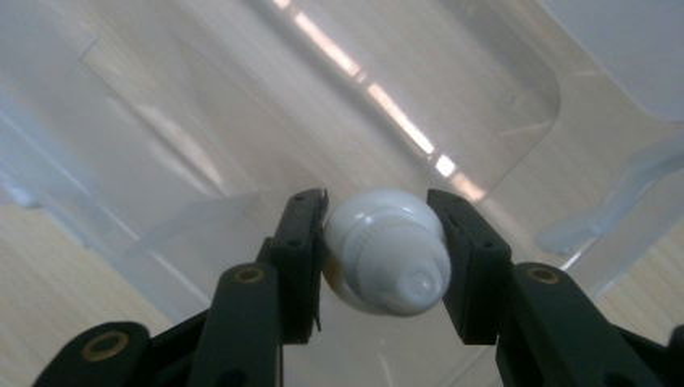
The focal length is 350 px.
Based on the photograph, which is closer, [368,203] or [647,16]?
[368,203]

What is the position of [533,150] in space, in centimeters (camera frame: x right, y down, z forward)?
(11.0, -2.4, 20.0)

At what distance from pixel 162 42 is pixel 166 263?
0.409 ft

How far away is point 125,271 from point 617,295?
28.8cm

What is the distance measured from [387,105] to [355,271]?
0.14 m

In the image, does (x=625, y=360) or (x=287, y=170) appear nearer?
(x=625, y=360)

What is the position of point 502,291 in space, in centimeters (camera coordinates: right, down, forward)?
(3.4, 2.1, 7.4)

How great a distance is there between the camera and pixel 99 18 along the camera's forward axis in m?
0.19

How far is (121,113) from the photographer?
19.6 cm

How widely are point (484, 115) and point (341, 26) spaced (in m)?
0.10

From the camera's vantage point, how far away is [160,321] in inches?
8.02

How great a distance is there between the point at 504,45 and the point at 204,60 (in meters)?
0.17

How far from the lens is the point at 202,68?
0.639 ft

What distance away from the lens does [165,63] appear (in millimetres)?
194

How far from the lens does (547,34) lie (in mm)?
195

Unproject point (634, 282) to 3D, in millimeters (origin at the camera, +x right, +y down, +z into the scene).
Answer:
(173, 53, 205)

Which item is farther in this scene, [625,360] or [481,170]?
[481,170]

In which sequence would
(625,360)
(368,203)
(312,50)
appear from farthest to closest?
(312,50) > (368,203) > (625,360)

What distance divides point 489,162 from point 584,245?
0.07m

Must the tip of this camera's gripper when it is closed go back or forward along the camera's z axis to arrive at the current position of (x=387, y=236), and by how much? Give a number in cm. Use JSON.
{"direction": "back", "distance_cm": 4.0}

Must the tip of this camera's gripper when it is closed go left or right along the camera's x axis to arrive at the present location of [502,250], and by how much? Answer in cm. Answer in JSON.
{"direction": "right", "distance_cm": 2.5}

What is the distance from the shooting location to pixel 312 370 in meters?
0.21

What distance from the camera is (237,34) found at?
0.19 metres

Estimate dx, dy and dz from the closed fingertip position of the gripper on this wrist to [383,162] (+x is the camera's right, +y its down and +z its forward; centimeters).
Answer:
(1.5, -2.4, 8.7)

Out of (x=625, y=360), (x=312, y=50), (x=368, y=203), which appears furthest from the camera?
(x=312, y=50)

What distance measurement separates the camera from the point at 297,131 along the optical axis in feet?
0.65

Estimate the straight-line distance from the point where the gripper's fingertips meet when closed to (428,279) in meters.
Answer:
0.05
